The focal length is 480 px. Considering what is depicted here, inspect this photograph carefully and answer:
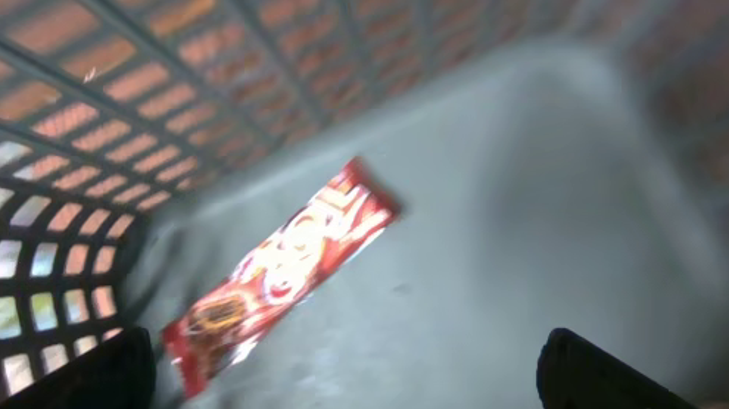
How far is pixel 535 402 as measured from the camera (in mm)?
283

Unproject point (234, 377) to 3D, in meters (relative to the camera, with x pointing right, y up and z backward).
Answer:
(-0.085, -0.113, -0.314)

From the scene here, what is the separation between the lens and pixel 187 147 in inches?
10.23

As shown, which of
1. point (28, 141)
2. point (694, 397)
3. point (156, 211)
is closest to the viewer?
point (28, 141)

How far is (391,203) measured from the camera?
304 mm

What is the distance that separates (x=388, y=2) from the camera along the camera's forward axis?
20.9cm

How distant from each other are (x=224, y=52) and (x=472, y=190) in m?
0.174

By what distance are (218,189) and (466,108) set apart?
17.2 centimetres

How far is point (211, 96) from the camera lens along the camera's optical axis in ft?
0.729

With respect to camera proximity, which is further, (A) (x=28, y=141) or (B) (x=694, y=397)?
(B) (x=694, y=397)

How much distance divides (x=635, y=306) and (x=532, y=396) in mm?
78

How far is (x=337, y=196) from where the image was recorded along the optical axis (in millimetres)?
296

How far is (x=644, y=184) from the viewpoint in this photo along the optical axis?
0.939 feet

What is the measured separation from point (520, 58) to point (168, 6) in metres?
0.221

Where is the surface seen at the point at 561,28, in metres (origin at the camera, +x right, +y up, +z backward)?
(0.119, 0.107, -0.290)

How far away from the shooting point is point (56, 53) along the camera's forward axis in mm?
158

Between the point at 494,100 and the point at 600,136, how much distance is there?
6.6 centimetres

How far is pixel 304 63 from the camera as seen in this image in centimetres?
22.7

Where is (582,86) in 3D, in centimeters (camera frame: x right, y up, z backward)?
(13.4, 7.3, -29.8)

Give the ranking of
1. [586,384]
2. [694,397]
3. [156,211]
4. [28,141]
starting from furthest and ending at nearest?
[156,211] > [694,397] > [28,141] > [586,384]

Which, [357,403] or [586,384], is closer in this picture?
[586,384]

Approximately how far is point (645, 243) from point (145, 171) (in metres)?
0.291

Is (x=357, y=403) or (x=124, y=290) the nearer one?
(x=357, y=403)
